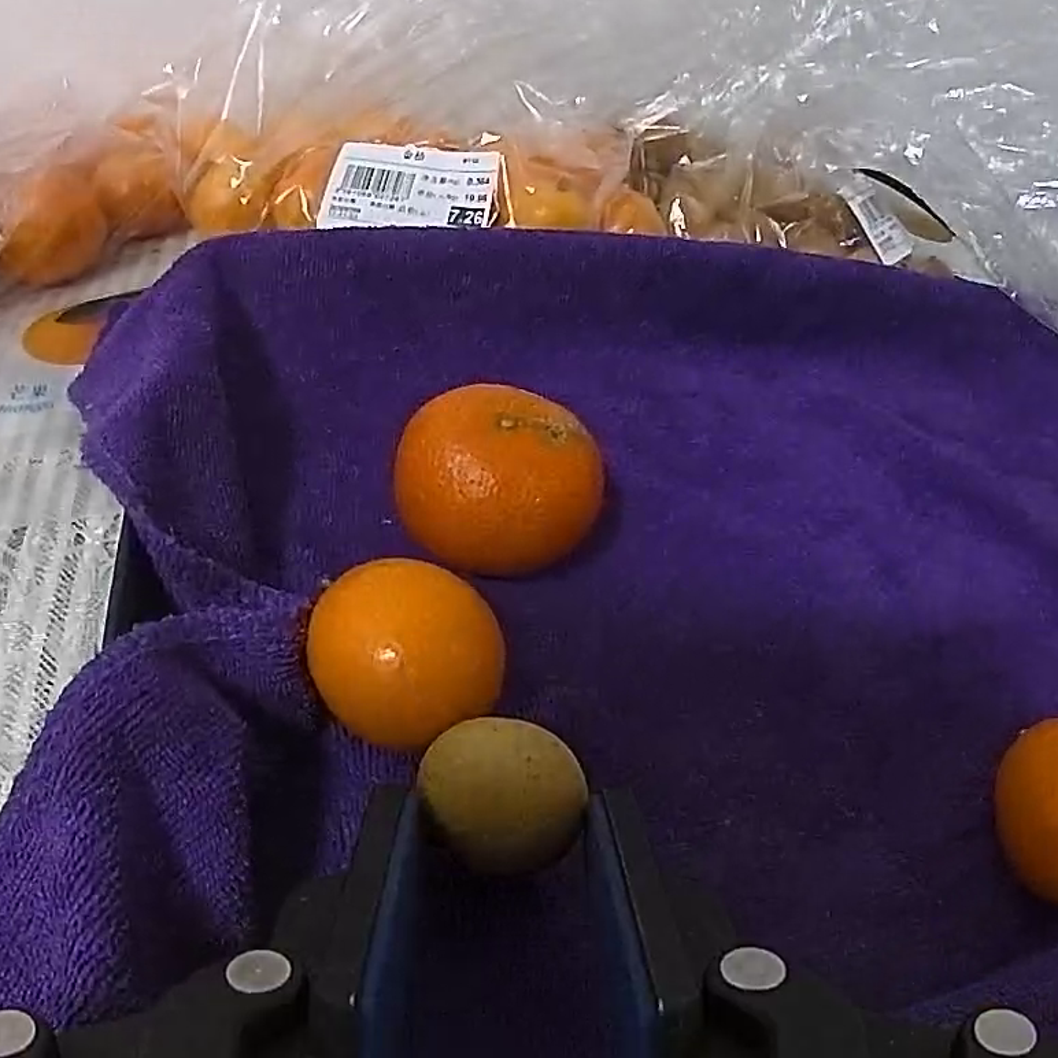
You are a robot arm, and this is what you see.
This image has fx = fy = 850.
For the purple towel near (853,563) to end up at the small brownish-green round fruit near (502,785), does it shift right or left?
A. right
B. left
B
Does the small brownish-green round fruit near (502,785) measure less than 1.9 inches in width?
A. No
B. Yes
B
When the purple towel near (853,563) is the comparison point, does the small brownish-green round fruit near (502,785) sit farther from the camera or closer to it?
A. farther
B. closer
B
